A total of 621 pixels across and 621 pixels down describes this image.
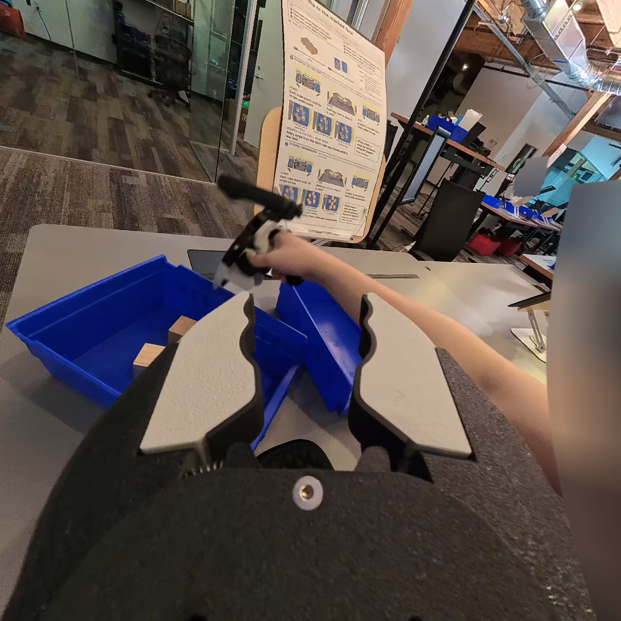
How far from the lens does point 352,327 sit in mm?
649

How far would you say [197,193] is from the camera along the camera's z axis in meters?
2.449

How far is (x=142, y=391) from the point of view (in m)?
0.073

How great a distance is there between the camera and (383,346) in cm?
9.2

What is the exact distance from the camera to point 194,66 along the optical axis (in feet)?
15.131

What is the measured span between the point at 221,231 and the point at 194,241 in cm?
158.5

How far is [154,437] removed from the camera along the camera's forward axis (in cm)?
6.2

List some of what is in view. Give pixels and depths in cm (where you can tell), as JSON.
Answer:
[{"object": "blue bin", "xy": [67, 366], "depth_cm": 26.9}, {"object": "table", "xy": [83, 242], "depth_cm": 52.7}, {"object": "small stand", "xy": [534, 329]}, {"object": "instruction poster board", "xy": [332, 127], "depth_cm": 55.9}]

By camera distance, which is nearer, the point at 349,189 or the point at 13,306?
the point at 13,306

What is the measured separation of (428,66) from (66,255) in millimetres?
6419

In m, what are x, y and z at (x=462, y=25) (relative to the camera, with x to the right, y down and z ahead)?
(0.927, -1.736, 1.588)

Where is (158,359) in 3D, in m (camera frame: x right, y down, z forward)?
(-0.049, 0.016, 0.084)

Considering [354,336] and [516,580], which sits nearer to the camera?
[516,580]

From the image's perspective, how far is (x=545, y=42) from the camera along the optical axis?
3617 millimetres

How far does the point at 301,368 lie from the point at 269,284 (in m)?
0.248

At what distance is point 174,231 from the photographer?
6.214 feet

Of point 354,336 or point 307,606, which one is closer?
point 307,606

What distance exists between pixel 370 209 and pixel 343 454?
1.930 ft
